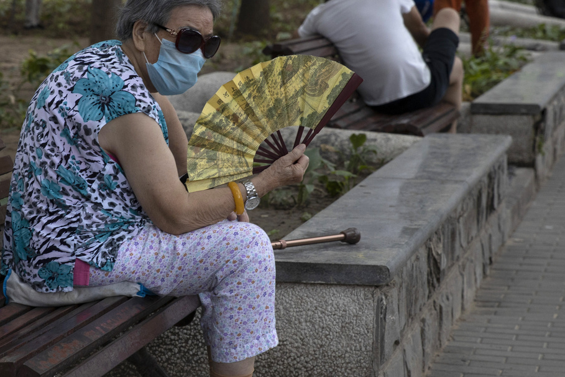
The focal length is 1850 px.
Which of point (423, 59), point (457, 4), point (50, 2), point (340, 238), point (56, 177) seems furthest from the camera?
point (50, 2)

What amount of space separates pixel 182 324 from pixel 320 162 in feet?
13.0

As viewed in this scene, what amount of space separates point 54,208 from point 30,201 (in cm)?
9

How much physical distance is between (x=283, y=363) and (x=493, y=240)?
4.34m

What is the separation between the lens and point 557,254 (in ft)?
34.7

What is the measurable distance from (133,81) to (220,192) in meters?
0.39

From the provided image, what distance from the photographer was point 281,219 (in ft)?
30.0

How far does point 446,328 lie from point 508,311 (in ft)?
2.80

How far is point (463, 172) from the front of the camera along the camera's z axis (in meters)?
8.55

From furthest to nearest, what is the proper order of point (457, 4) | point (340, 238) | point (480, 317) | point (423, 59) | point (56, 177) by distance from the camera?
1. point (457, 4)
2. point (423, 59)
3. point (480, 317)
4. point (340, 238)
5. point (56, 177)

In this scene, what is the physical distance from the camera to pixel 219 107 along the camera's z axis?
5.16m

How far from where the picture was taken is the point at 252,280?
504cm

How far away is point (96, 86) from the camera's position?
4992 mm

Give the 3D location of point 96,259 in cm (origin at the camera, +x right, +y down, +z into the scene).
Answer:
(-50, 19, 500)

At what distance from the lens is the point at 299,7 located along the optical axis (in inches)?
1508

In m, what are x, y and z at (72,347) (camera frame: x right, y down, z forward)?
(-0.51, 0.38, 4.46)

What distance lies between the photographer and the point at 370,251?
6033 millimetres

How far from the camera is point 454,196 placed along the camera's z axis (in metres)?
7.65

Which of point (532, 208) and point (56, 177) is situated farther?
point (532, 208)

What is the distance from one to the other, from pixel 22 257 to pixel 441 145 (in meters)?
4.85

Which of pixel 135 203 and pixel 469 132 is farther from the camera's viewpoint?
pixel 469 132

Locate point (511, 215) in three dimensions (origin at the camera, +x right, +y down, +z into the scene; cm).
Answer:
(140, 17, 1137)

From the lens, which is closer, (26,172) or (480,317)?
(26,172)
